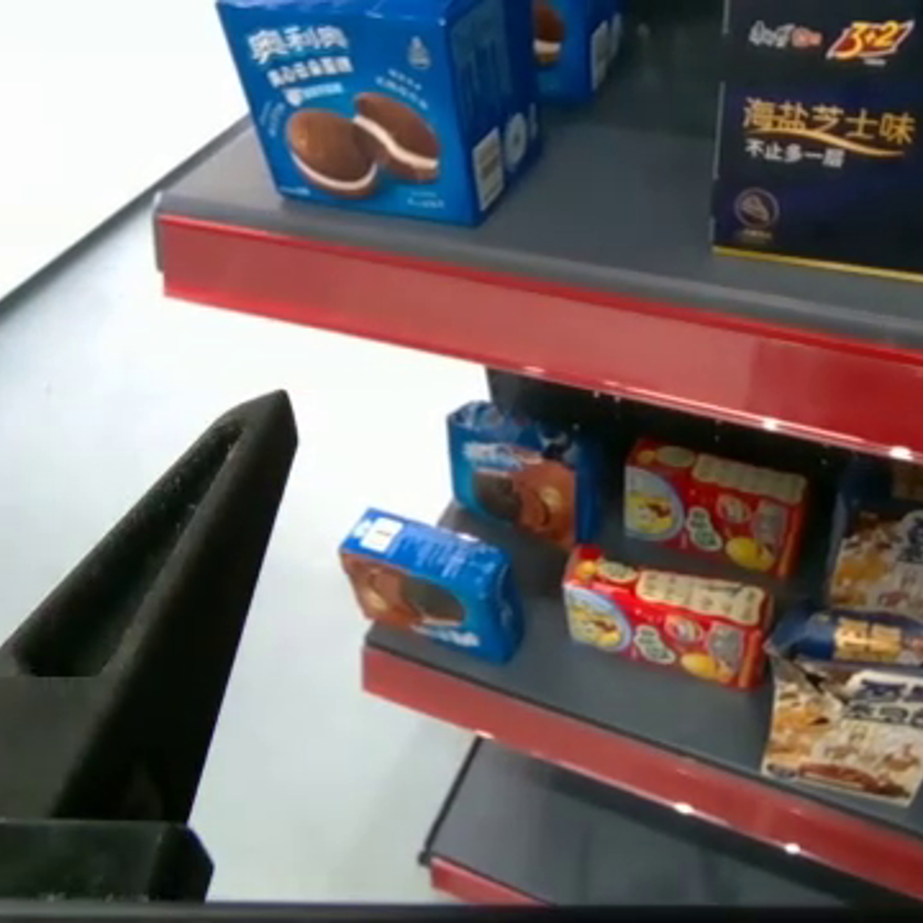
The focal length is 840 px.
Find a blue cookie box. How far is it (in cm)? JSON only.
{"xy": [432, 52], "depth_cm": 31.3}
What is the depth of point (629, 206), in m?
0.36
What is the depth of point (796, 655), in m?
0.50
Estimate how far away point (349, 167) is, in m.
0.36
